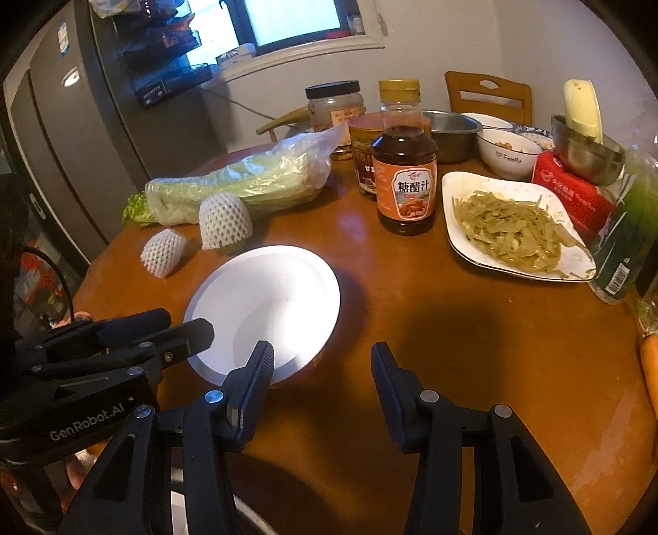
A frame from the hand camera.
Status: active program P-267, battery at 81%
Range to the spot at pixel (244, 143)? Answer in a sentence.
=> The z-distance from the camera to the spot at pixel (244, 143) is 1191 mm.
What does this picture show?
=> Black robot grippers are in front of a brown table set with food, dishes and condiments.
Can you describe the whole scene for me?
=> A brown table holds dishes of food, jars, a bottle with an orange label, wrapped leafy vegetables and an empty white dish. Black robotic gripper parts reach in from the bottom and left. A grey fridge, a window and a wooden chair are in the background.
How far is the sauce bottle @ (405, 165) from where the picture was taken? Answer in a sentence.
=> From the viewpoint of this photo, the sauce bottle @ (405, 165) is 188 mm away.
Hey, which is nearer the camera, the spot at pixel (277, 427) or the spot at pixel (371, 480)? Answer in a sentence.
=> Between the spot at pixel (277, 427) and the spot at pixel (371, 480), the one more in the foreground is the spot at pixel (371, 480).
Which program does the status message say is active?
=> P-267
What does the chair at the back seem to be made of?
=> Wood
